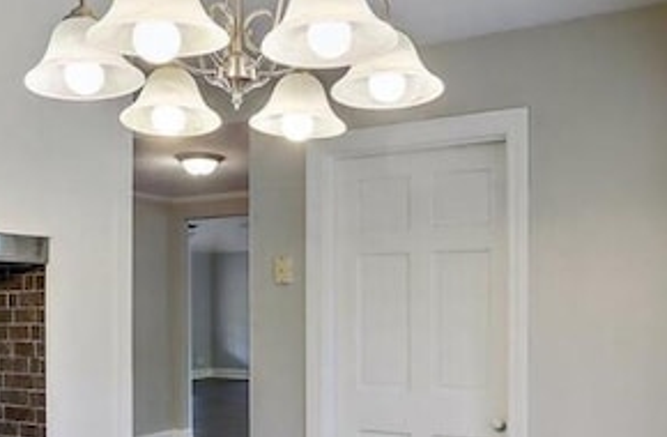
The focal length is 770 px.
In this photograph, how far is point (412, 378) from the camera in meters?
3.16

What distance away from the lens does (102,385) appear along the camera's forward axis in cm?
233

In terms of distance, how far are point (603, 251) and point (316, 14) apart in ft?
6.16

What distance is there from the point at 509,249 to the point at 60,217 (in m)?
1.61

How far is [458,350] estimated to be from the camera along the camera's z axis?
3.08 meters

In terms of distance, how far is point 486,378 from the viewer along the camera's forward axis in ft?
9.88

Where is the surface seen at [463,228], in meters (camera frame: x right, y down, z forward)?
(0.52, 0.05, 3.11)

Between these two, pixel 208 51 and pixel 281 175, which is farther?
pixel 281 175

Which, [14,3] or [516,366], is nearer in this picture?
[14,3]

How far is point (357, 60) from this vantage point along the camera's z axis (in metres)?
1.39

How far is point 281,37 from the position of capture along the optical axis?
131 cm

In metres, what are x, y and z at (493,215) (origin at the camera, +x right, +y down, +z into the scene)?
(0.63, -0.01, 3.05)

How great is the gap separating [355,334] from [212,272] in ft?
35.2

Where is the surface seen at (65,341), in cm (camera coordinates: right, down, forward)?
(-78, 36, 222)

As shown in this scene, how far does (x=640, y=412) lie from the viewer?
8.69 feet

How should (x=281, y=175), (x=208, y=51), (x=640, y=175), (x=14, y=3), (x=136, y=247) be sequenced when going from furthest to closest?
(x=136, y=247), (x=281, y=175), (x=640, y=175), (x=14, y=3), (x=208, y=51)

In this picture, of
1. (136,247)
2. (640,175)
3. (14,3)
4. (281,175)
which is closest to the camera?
(14,3)

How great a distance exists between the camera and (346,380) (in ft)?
10.8

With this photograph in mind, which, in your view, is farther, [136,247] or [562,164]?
[136,247]

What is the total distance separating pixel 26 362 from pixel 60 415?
7.2 inches

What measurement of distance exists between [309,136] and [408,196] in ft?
4.80

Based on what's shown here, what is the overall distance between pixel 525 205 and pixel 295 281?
3.43 ft

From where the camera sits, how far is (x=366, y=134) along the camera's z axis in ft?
10.6
